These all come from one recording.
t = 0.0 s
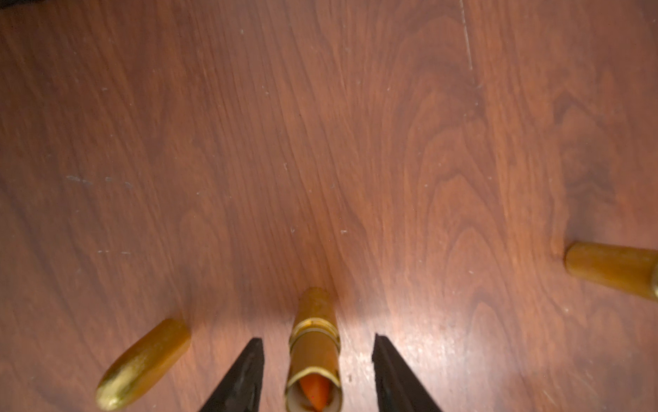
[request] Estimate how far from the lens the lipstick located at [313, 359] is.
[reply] 2.8 in.
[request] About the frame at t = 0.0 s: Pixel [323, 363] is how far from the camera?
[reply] 2.8 in.
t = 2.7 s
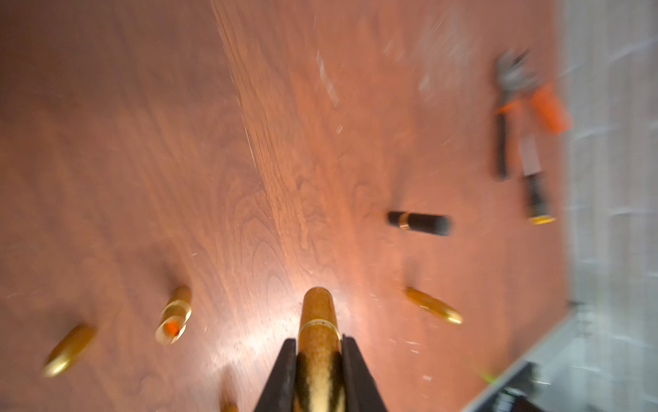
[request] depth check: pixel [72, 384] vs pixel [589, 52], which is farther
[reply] Pixel [589, 52].
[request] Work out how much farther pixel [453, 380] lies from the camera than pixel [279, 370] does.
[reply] 13.2 in.
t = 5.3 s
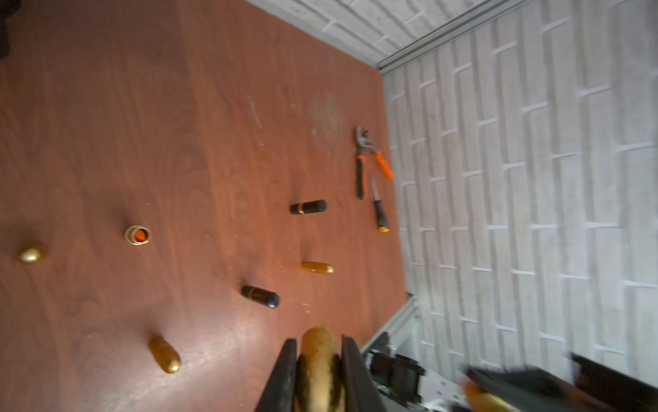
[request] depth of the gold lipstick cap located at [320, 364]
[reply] 3.0 in.
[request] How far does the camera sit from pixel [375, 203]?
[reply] 27.0 in.
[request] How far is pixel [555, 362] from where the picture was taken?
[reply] 24.5 in.
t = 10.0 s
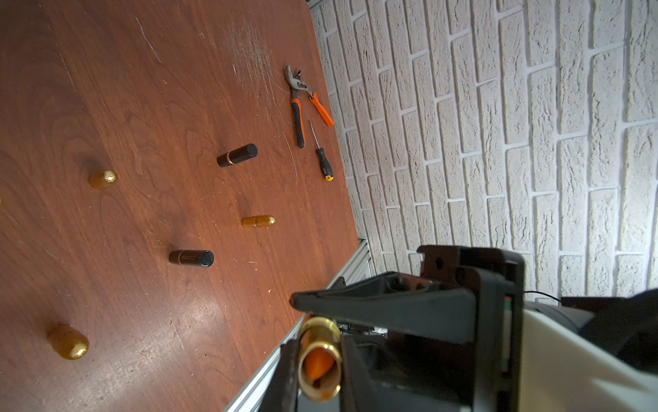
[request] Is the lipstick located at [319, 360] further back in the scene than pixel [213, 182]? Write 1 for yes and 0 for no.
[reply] 0
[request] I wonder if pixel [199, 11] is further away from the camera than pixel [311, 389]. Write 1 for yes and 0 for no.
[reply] 1
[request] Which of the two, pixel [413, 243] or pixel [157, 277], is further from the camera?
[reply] Pixel [413, 243].
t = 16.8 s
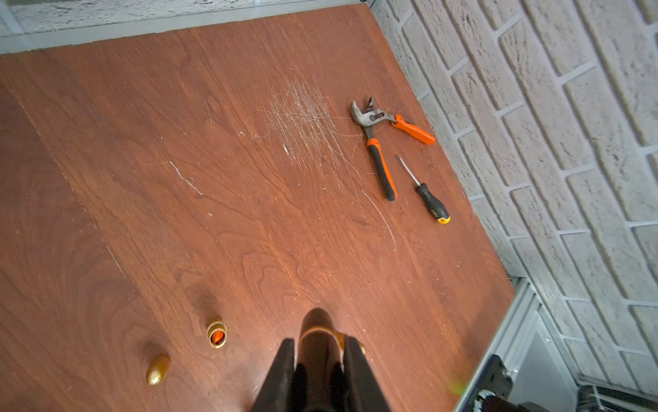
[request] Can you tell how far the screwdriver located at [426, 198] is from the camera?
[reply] 18.8 in.
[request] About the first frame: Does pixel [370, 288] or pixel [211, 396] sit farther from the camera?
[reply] Pixel [370, 288].
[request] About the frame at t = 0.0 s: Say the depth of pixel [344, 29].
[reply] 4.8 in.
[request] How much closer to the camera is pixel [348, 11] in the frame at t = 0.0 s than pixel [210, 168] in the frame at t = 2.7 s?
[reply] 4.2 in.
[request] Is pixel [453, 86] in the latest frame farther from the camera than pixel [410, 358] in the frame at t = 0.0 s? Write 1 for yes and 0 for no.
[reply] 1
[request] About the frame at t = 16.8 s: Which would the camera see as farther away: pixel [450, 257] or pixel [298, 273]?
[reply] Pixel [450, 257].
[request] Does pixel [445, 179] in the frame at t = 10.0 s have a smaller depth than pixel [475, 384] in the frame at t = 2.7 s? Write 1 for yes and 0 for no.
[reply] 0
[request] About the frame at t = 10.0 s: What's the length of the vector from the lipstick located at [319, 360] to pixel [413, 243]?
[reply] 30.8 in.
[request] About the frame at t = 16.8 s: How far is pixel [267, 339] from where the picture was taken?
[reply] 11.9 in.
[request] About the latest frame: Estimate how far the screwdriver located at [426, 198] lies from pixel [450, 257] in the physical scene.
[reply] 5.0 in.
